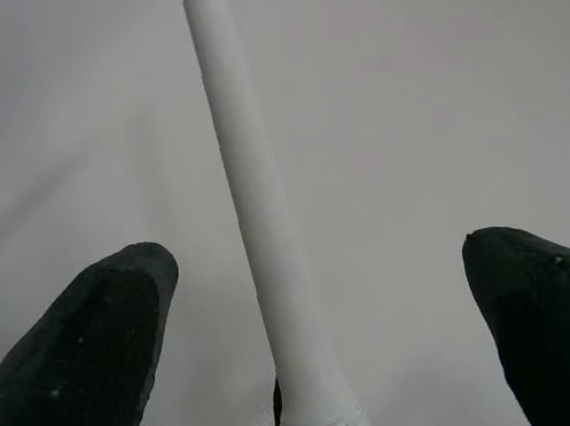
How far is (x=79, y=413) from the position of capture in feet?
0.203

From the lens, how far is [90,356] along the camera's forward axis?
65 mm

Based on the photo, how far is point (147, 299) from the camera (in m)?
0.084

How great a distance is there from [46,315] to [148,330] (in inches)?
0.66

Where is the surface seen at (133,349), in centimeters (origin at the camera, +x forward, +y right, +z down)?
(7.7, -2.5, 2.2)

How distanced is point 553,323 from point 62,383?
2.68 inches

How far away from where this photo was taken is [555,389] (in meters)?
0.068

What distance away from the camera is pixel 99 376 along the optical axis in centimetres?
6.6

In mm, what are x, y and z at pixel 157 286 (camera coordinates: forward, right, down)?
(89, -24, 14)

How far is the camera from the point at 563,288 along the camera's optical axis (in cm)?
6.8

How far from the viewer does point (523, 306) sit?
0.247ft

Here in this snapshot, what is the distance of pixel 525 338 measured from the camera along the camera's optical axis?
0.075 m

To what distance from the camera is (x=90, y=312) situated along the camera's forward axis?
0.070 meters

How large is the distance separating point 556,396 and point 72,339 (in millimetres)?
70

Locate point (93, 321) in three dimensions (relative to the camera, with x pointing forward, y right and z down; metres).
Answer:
(0.069, -0.028, 0.016)
